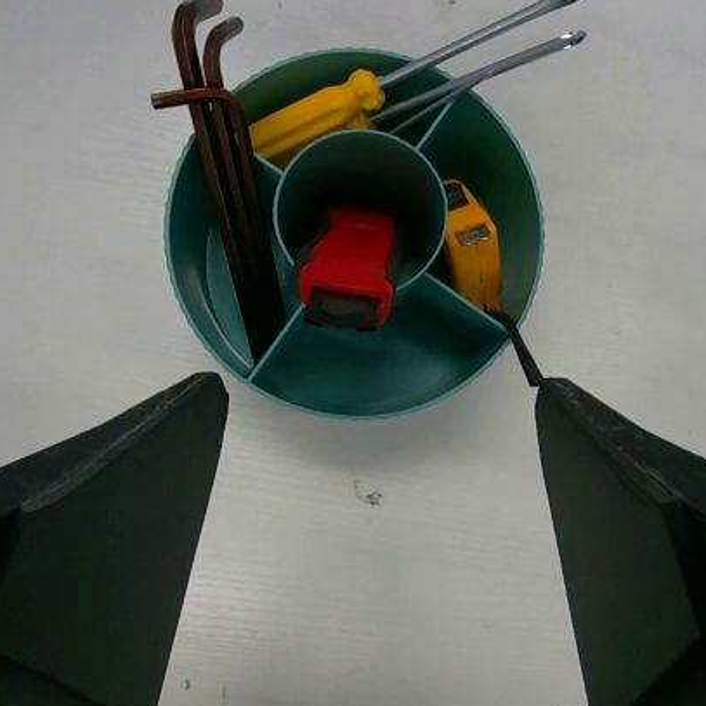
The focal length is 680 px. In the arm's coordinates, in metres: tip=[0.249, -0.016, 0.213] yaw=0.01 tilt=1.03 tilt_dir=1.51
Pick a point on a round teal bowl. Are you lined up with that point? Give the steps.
Round teal bowl: pixel (394, 370)
Going straight down, the gripper lands at: (346, 402)
Gap right in the image ≈ 0.023 m
Gap up in the image ≈ 0.016 m
Image right, in the arm's axes = (cos(yaw), sin(yaw)) = (cos(0.01), sin(0.01)) = (1.000, 0.010)
Image up, in the arm's axes = (-sin(yaw), cos(yaw)) = (-0.010, 1.000)
Move = gap right × image right + gap up × image up = 0.023 × (1.000, 0.010) + 0.016 × (-0.010, 1.000) = (0.023, 0.016) m
Goal = tip + move = (0.249, -0.016) + (0.023, 0.016) = (0.272, 0.000) m
Length of the move = √(0.023² + 0.016²) = 0.028 m
Lined up (within 0.02 m)? 0.028 ≥ 0.02, so no
